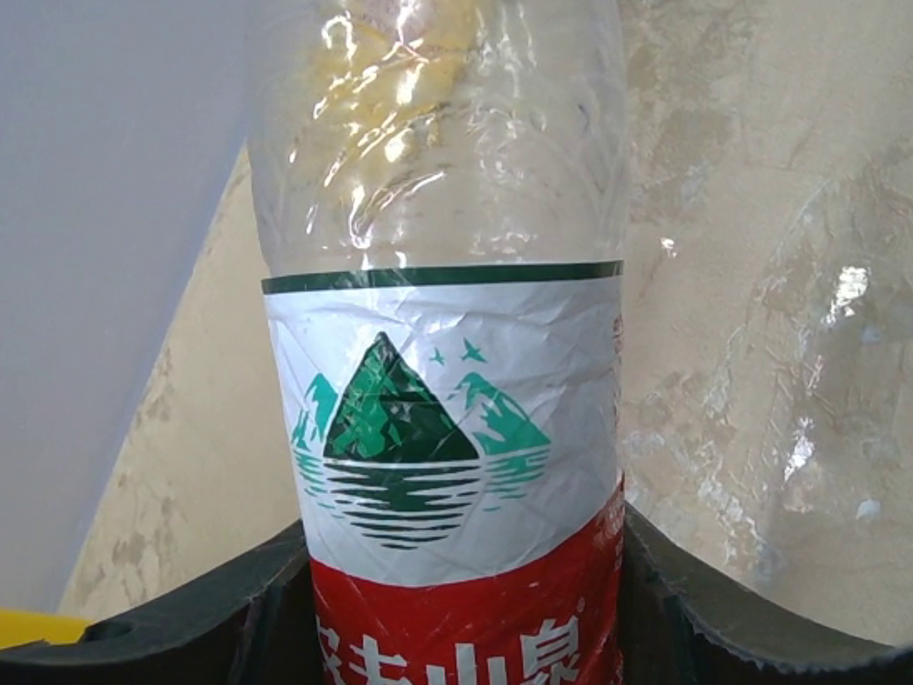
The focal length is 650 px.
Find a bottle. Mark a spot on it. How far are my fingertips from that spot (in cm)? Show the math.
Where the fingertips would meet: pixel (484, 506), depth ~ 14.8 cm
Bottle: pixel (437, 142), depth ~ 7.9 cm
Forward = object depth - fingertip depth = 7.9 - 14.8 = -6.9 cm
Right of the fingertips ~ -0.2 cm
Down from the fingertips ~ -5.6 cm
Straight-line distance = sqrt(forward**2 + right**2 + down**2) = sqrt((-6.9)**2 + (-0.2)**2 + (-5.6)**2) = 8.9 cm
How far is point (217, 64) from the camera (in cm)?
60.7
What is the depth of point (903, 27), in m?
0.318
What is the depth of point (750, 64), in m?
0.358
